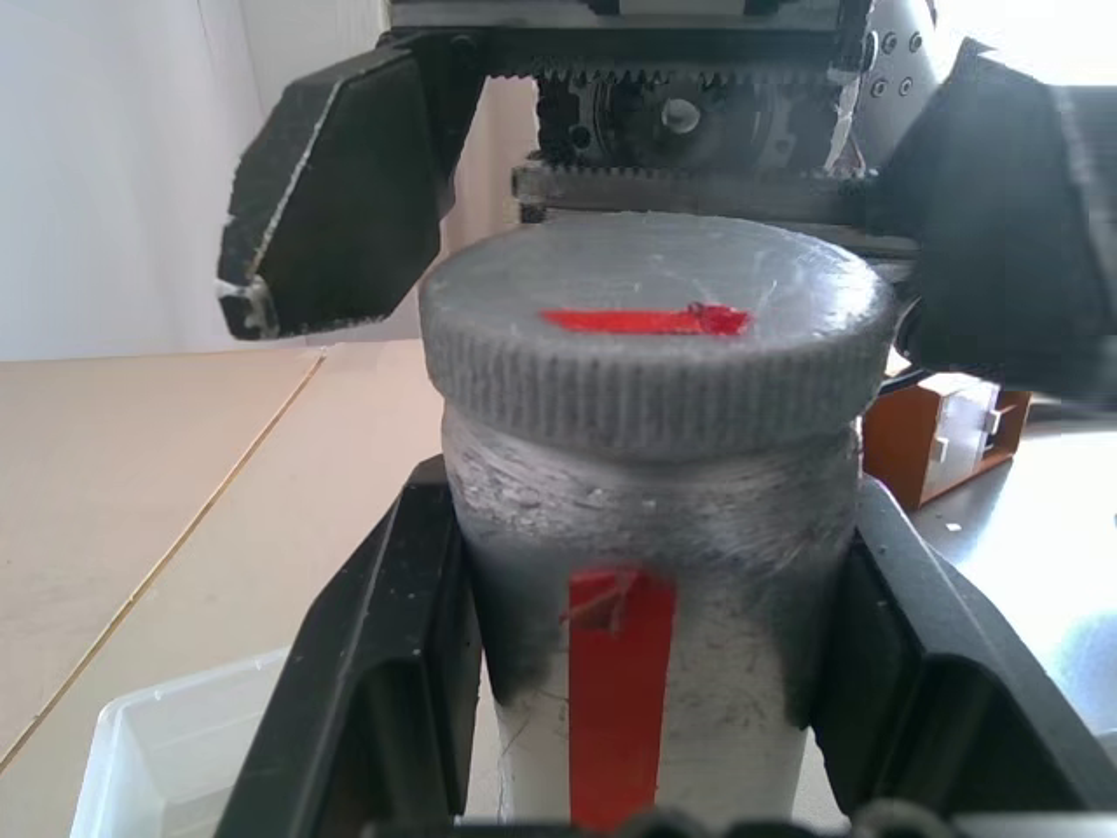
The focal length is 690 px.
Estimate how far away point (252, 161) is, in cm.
6.7
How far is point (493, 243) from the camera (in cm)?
7.6
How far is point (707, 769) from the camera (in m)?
0.073
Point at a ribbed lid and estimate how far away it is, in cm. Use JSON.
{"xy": [676, 397], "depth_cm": 5.3}
